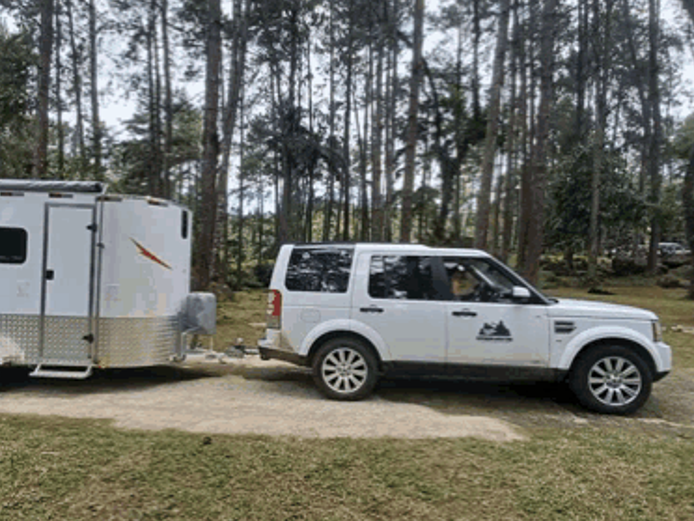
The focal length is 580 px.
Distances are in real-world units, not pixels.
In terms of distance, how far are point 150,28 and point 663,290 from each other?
74.1 feet

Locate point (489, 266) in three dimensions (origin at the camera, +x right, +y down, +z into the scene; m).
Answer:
(1.54, 0.06, 6.43)

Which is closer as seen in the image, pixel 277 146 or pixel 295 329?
pixel 295 329

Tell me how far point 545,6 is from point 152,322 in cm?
1257

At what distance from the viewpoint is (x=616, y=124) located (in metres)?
33.9

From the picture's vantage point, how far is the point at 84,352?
245 inches

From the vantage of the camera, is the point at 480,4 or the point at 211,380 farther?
the point at 480,4

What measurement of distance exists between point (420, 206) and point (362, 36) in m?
9.80

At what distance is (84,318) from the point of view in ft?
20.3

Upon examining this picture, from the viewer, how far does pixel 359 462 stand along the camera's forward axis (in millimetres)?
4218

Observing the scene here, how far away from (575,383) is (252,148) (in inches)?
974

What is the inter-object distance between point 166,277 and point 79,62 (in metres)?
20.4

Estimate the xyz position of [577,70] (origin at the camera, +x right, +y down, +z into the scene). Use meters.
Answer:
(9.82, -8.19, 25.64)

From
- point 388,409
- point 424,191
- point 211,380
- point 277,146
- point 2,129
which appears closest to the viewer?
point 388,409

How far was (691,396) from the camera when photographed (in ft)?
23.2

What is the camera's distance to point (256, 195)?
3606cm

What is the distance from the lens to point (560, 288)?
78.0 ft

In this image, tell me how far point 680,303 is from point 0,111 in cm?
2296

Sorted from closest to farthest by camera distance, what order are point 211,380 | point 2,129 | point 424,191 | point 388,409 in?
point 388,409 → point 211,380 → point 2,129 → point 424,191

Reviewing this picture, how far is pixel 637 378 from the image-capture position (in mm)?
6161

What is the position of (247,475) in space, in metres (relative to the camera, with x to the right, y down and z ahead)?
(-0.69, 1.47, 3.93)

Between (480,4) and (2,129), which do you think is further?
(480,4)

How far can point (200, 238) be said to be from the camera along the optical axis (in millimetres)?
12739
